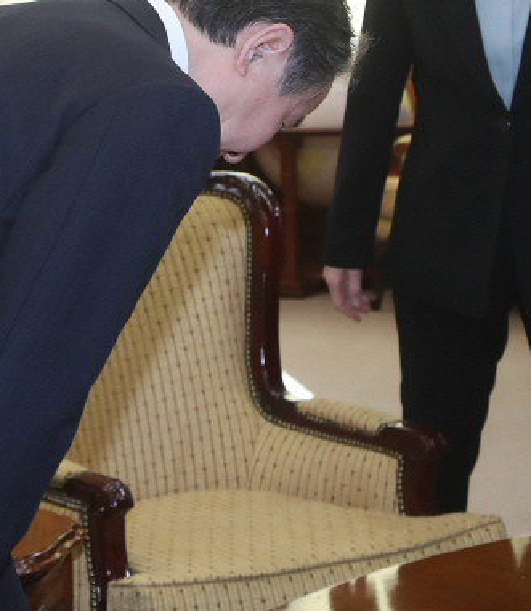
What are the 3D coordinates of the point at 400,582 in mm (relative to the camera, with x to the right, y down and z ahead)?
(157, 325, 1743)

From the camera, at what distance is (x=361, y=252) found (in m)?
2.80

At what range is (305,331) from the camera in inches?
245

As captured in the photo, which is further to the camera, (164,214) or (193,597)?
(193,597)

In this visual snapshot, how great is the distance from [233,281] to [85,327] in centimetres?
173

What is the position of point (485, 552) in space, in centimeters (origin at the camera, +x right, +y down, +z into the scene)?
(27, 31, 186)

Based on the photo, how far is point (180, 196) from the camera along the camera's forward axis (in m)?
1.30

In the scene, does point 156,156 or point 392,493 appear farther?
point 392,493

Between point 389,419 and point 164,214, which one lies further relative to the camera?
point 389,419

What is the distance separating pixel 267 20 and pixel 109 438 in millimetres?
1592

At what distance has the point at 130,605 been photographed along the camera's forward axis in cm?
236

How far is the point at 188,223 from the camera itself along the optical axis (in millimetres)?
2999

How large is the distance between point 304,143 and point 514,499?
2.65 metres

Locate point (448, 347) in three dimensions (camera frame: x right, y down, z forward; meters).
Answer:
(0.34, 0.08, 2.72)

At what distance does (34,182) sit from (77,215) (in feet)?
0.26

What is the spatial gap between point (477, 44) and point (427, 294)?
455mm

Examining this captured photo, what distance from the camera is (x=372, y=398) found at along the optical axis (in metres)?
5.19

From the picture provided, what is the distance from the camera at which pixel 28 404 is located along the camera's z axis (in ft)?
4.07

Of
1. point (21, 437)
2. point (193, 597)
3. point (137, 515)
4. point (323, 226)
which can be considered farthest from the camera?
point (323, 226)

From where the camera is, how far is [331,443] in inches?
113

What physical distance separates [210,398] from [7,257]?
1733 mm

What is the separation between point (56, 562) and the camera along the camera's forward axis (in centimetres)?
211

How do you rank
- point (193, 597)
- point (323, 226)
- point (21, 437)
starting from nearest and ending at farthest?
point (21, 437), point (193, 597), point (323, 226)
